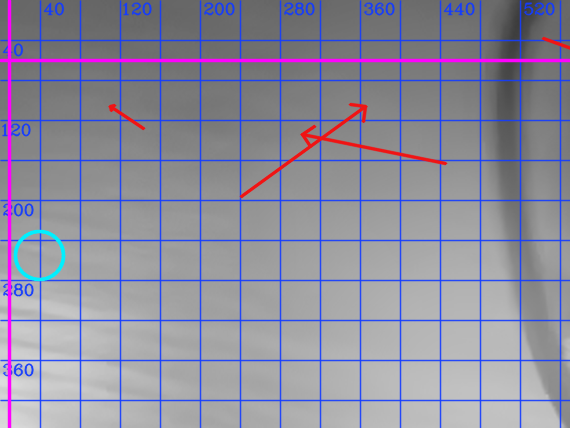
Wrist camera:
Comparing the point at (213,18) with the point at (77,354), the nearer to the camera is the point at (213,18).
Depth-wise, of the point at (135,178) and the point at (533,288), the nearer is the point at (533,288).
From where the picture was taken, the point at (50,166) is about 0.15 m away.
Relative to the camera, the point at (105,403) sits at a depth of 0.17 m.
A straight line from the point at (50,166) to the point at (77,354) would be 0.05 m long.
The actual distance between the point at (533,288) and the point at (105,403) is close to 0.11 m.
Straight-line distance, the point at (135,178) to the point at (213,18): 0.04 m.
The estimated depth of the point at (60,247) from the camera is 0.16 m.
